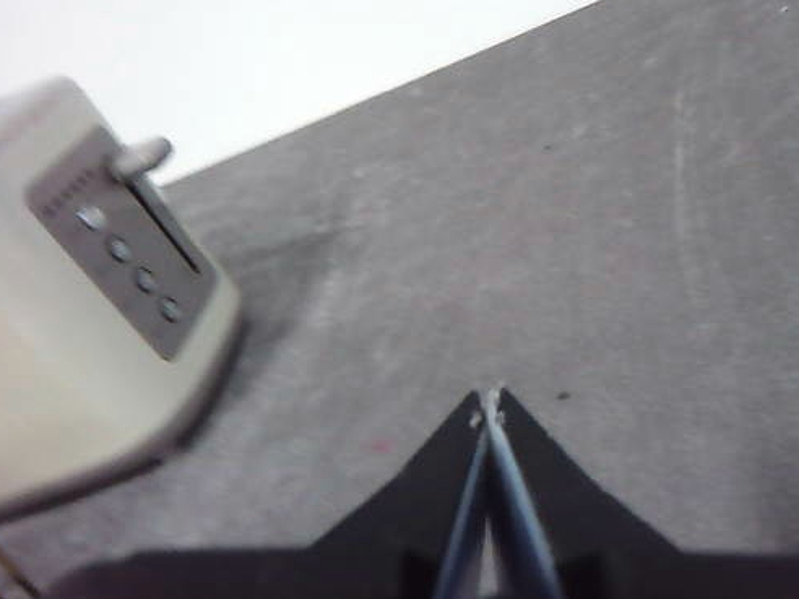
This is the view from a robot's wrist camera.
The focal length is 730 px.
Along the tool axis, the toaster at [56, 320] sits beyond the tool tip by 20.4 cm.
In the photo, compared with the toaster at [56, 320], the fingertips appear lower.
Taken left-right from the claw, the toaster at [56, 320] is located 20.0 cm left.
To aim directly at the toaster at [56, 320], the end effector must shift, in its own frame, down.
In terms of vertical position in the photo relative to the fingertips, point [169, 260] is further up.
